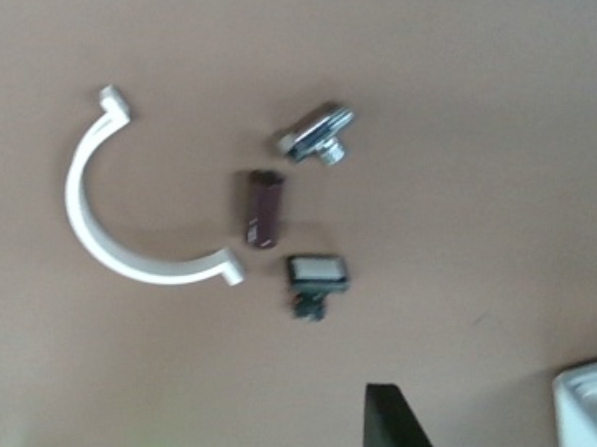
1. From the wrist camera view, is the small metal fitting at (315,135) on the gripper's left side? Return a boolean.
false
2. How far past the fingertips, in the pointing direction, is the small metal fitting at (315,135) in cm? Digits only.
34.9
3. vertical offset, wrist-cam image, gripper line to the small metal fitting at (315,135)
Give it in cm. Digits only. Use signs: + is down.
-6.4
